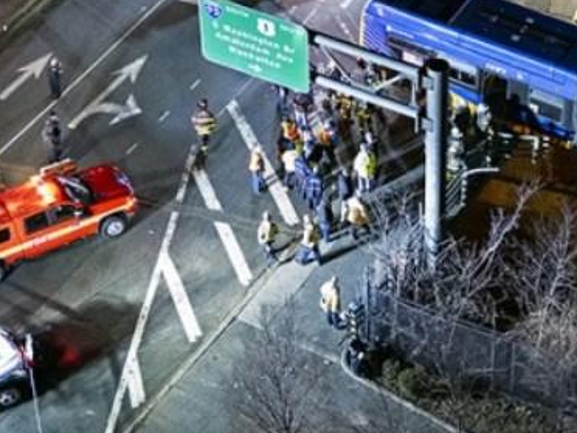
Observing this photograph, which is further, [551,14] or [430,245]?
[551,14]

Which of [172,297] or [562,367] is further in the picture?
[172,297]

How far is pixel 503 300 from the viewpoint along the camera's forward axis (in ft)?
137

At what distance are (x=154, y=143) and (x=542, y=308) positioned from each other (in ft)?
44.5

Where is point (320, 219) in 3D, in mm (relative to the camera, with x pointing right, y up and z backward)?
(756, -73, -44442)

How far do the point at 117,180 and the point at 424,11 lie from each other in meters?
8.63

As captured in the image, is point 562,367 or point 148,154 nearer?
point 562,367

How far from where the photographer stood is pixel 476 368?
132 feet

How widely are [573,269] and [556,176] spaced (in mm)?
4230

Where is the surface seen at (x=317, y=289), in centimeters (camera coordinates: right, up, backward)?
(67, -170, -4379)

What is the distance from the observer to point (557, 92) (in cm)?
4348

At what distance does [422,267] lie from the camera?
40.4 meters

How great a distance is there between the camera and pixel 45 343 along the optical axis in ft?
142

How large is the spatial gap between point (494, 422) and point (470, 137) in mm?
8190

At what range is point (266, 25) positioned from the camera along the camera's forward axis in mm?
36299

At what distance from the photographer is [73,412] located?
1640 inches

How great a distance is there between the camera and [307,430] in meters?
39.9

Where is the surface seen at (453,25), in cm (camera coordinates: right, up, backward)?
(403, 465, -4537)

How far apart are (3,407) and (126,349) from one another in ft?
10.2

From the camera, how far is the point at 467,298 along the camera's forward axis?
3927cm

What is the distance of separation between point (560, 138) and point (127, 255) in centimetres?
1079
